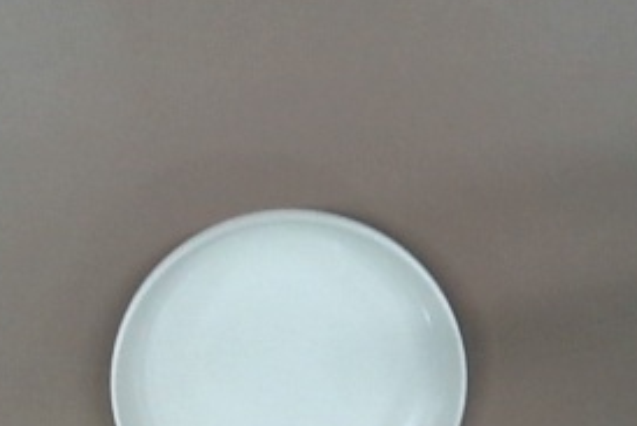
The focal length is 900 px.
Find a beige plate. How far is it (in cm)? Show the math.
Pixel: (289, 378)
Opposite edges: (110, 381), (468, 381)
Apparent size = 468 - 110 = 358 px
Physical size ~ 20.0 cm
Distance from the camera = focal length * physical size / apparent size = 900 * 20.0 / 358 = 50.3 cm
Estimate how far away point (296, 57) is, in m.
0.484
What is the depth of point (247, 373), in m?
0.520
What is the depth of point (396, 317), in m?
0.514
